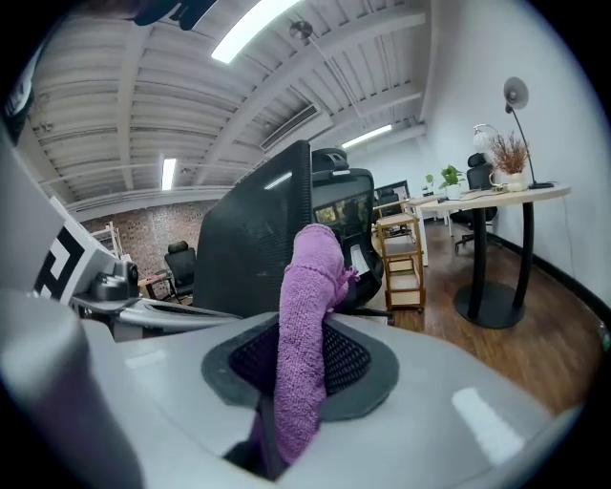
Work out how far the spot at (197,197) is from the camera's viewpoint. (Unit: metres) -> The distance from the camera to the spot at (197,197) is 3.44 metres.
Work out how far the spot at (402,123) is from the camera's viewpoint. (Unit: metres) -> The distance from the camera to the spot at (402,123) is 2.81 metres.
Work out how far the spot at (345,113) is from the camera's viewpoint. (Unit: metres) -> The distance from the camera to the spot at (345,113) is 2.36 metres.
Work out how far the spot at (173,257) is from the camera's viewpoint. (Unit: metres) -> The distance from the camera to the spot at (173,257) is 1.87 metres.
